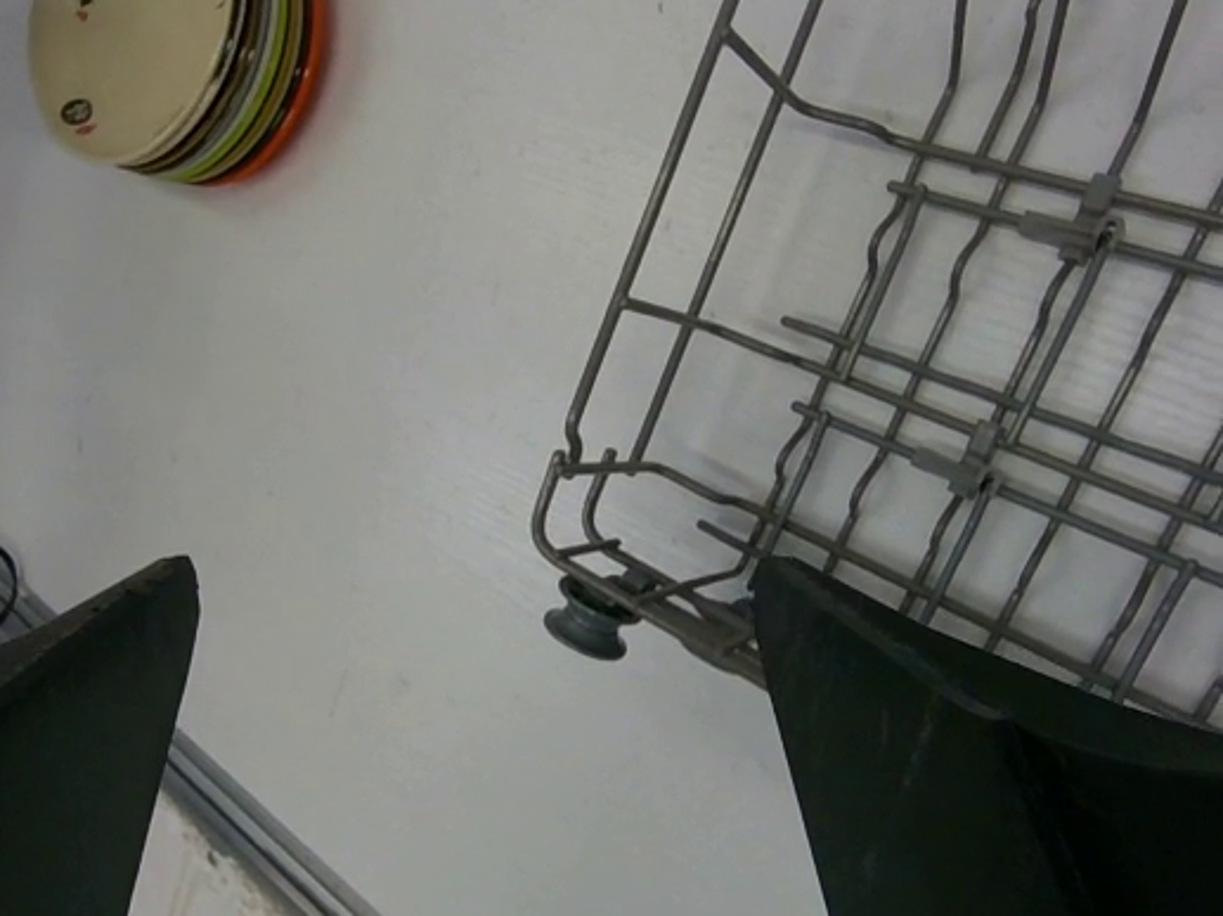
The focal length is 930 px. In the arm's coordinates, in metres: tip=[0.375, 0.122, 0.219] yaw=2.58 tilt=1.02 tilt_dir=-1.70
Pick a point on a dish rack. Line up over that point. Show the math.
Dish rack: at (1051, 476)
Spot straight below the gripper: (830, 519)
Gap right in the image ≈ 0.070 m
Gap up in the image ≈ 0.015 m
Image right, in the arm's axes = (cos(yaw), sin(yaw)) = (cos(2.58), sin(2.58)) = (-0.846, 0.533)
Image up, in the arm's axes = (-sin(yaw), cos(yaw)) = (-0.533, -0.846)
Move = gap right × image right + gap up × image up = 0.070 × (-0.846, 0.533) + 0.015 × (-0.533, -0.846) = (-0.067, 0.025) m
Goal = tip + move = (0.375, 0.122) + (-0.067, 0.025) = (0.308, 0.147) m
Distance to move = √((-0.067)² + 0.025²) = 0.072 m
Already lined up (within 0.02 m)? 0.072 ≥ 0.02, so no
